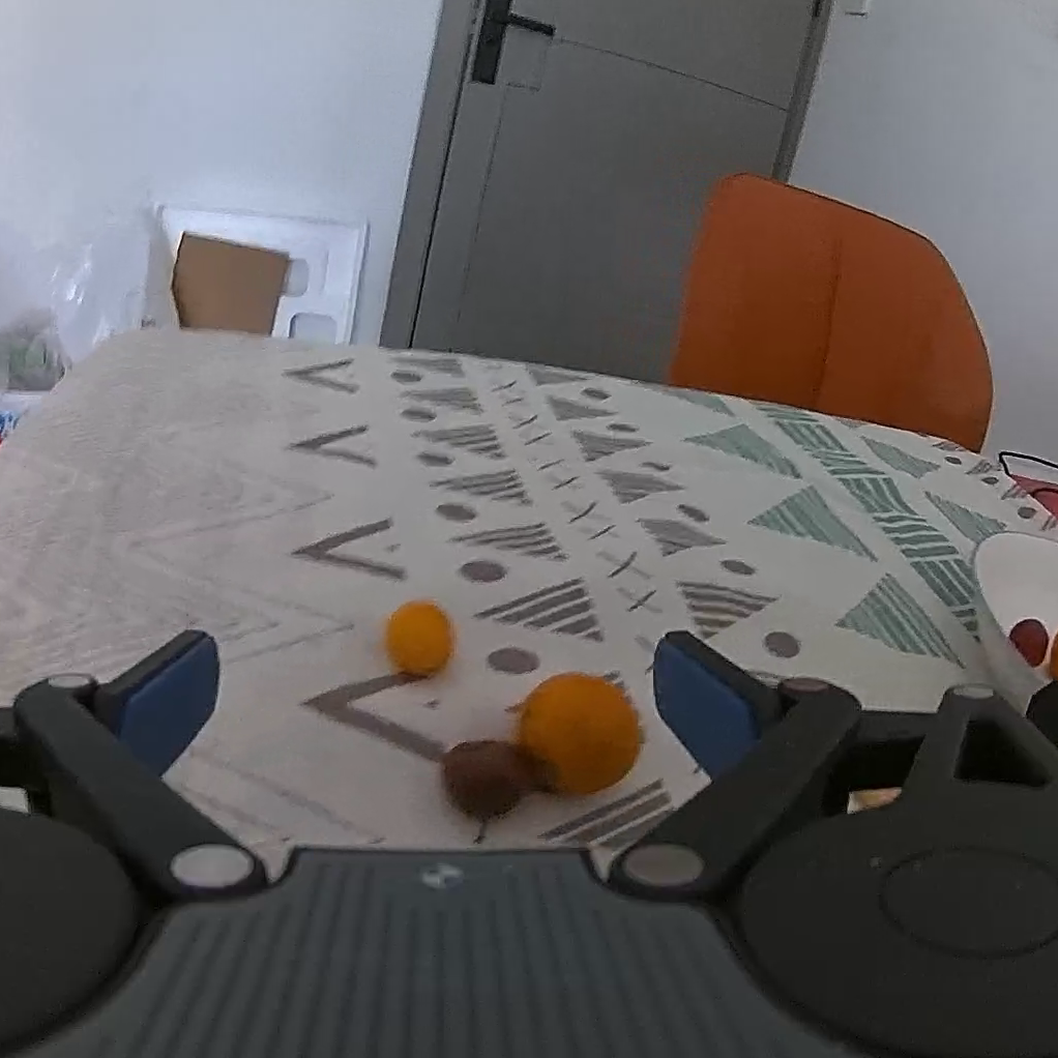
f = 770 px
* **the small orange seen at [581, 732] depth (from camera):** 209 mm.
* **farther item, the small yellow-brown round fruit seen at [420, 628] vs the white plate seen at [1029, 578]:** The white plate.
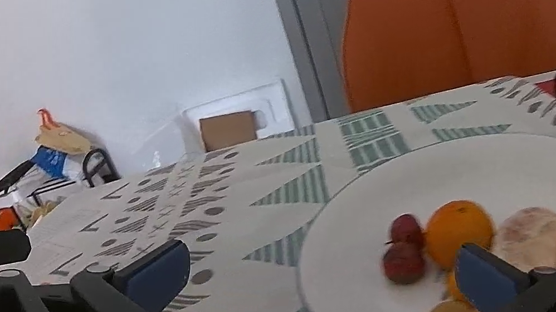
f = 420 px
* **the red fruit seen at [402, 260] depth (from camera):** 228 mm.
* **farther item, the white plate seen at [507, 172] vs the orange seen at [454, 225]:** The white plate.
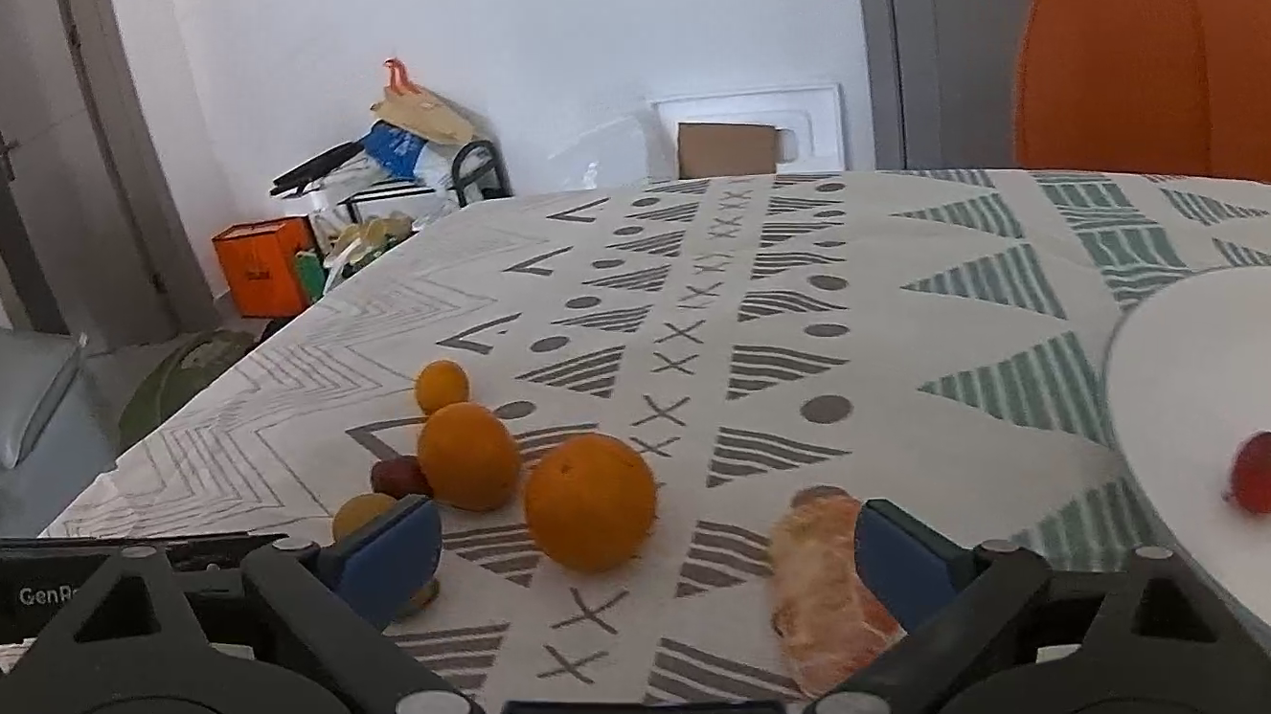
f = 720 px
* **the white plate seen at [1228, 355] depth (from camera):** 202 mm.
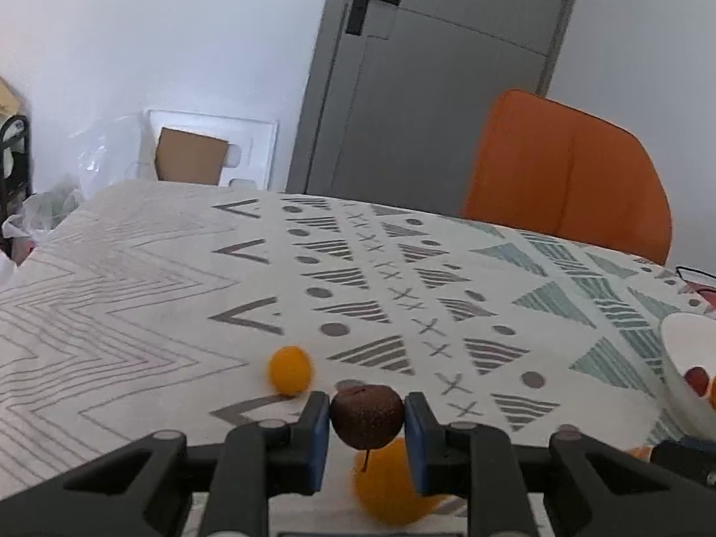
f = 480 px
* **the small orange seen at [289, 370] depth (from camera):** 235 mm.
